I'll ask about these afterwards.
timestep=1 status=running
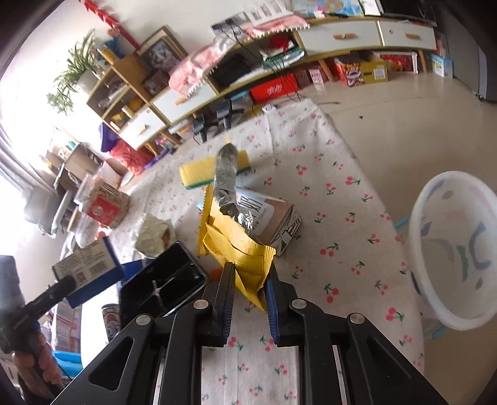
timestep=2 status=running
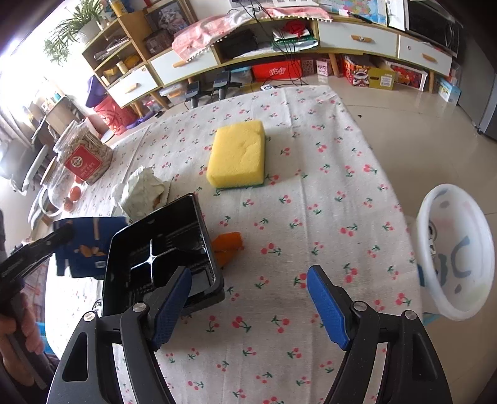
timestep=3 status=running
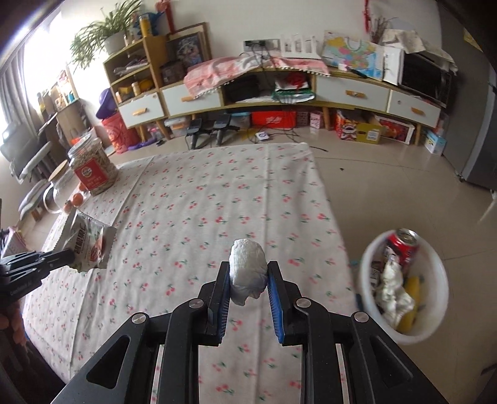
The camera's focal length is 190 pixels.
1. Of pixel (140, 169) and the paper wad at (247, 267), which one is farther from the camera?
It would be pixel (140, 169).
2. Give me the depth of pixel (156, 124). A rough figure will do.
Pixel (156, 124) sits about 1152mm away.
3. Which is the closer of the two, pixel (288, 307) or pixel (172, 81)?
Looks like pixel (288, 307).
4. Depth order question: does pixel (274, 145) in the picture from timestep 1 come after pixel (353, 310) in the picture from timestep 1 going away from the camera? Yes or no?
yes
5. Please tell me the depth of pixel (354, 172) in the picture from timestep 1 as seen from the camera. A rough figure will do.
Depth: 200mm.
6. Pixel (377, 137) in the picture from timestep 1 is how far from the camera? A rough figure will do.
Maybe 542mm.
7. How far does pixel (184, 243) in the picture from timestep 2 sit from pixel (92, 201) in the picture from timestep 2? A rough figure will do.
It's about 308mm.
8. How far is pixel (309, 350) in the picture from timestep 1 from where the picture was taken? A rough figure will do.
51mm.
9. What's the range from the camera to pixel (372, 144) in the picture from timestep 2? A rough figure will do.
Close to 559mm.
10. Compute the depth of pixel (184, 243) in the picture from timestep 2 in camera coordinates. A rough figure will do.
Its depth is about 171mm.
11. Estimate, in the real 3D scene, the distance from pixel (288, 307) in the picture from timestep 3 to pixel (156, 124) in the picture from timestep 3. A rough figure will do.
The distance is about 1468mm.
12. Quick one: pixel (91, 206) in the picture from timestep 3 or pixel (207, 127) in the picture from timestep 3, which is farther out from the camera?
Looks like pixel (207, 127) in the picture from timestep 3.
